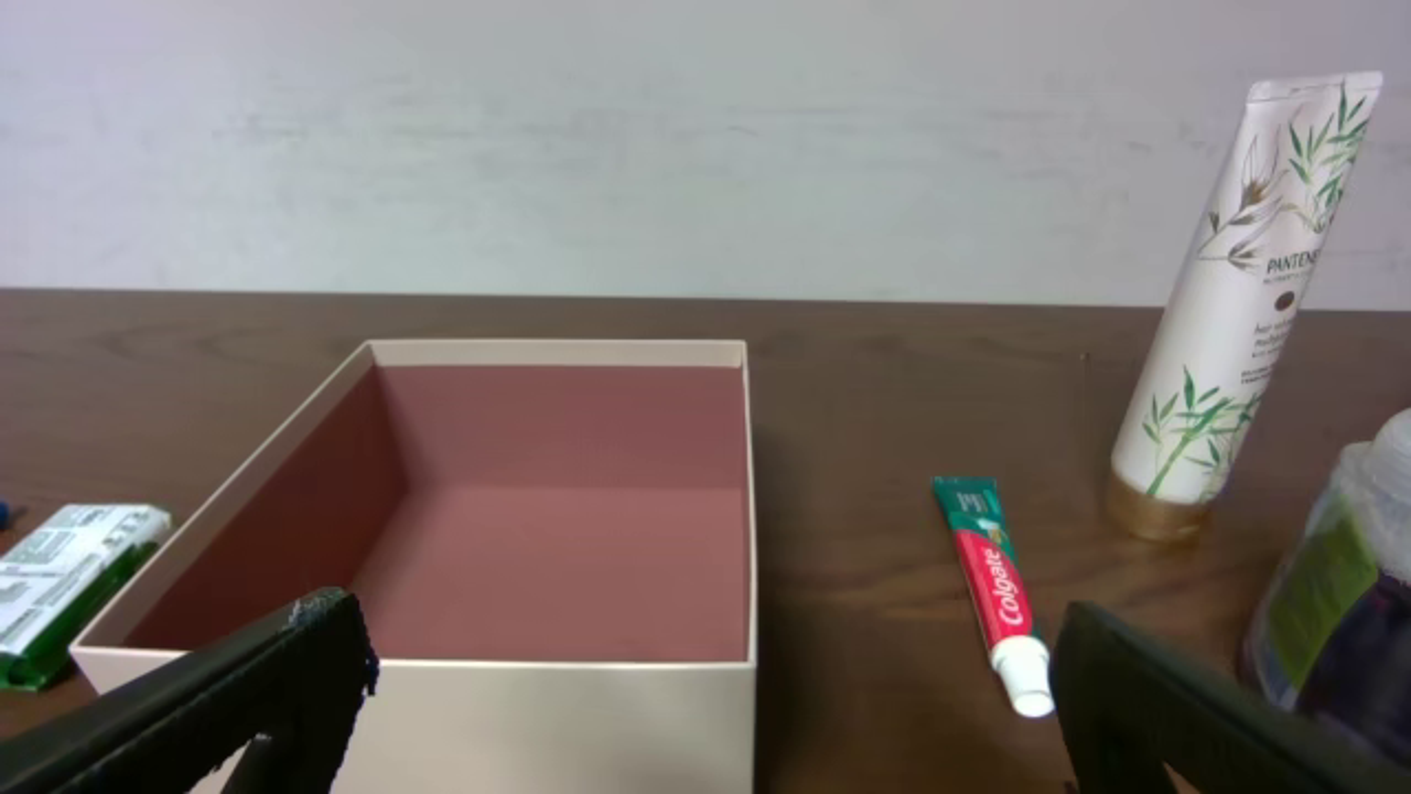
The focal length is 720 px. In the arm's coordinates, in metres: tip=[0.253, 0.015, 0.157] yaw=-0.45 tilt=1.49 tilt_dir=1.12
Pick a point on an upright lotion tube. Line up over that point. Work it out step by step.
Upright lotion tube: at (1235, 309)
Where the gripper would land: below the picture
Error right in the picture ≈ 0.217 m
Error up in the picture ≈ 0.207 m
Picture right, in the arm's axes = (cos(yaw), sin(yaw)) = (cos(-0.45), sin(-0.45)) = (0.900, -0.435)
Picture up, in the arm's axes = (-sin(yaw), cos(yaw)) = (0.435, 0.900)
Move = error right × picture right + error up × picture up = 0.217 × (0.900, -0.435) + 0.207 × (0.435, 0.900) = (0.285, 0.092) m
Goal = tip + move = (0.253, 0.015) + (0.285, 0.092) = (0.538, 0.107) m
Distance to move = √(0.285² + 0.092²) = 0.299 m
Lined up before the move (within 0.02 m)? 0.299 ≥ 0.02, so no
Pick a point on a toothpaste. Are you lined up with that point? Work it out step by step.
Toothpaste: at (991, 585)
Where the gripper would land: below the picture
Error right in the picture ≈ 0.115 m
Error up in the picture ≈ 0.162 m
Picture right, in the arm's axes = (cos(yaw), sin(yaw)) = (cos(-0.45), sin(-0.45)) = (0.900, -0.435)
Picture up, in the arm's axes = (-sin(yaw), cos(yaw)) = (0.435, 0.900)
Move = error right × picture right + error up × picture up = 0.115 × (0.900, -0.435) + 0.162 × (0.435, 0.900) = (0.174, 0.096) m
Goal = tip + move = (0.253, 0.015) + (0.174, 0.096) = (0.427, 0.111) m
Distance to move = √(0.174² + 0.096²) = 0.199 m
Lined up (within 0.02 m)? 0.199 ≥ 0.02, so no
